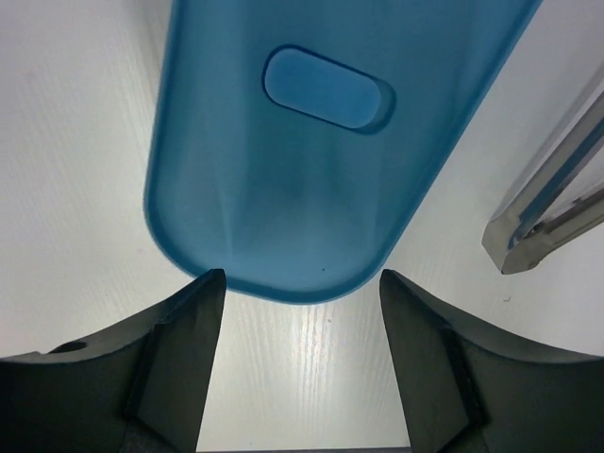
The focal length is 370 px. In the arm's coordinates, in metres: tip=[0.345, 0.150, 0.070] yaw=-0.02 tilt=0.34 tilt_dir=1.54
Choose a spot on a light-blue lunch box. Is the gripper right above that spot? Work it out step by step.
Light-blue lunch box: pixel (320, 141)
Where the gripper would land: (301, 259)
Error right in the image: about 0.008 m
Error up in the image: about 0.053 m
Image right, in the arm's axes = (cos(yaw), sin(yaw)) = (cos(-0.02), sin(-0.02)) = (1.000, -0.020)
Image up, in the arm's axes = (-sin(yaw), cos(yaw)) = (0.020, 1.000)
Move = error right * image right + error up * image up = 0.008 * (1.000, -0.020) + 0.053 * (0.020, 1.000) = (0.009, 0.053) m
New position = tip + move = (0.345, 0.150) + (0.009, 0.053) = (0.354, 0.203) m
Length of the move = sqrt(0.009^2 + 0.053^2) = 0.054 m
Lined up (within 0.02 m)? 0.054 >= 0.02, so no
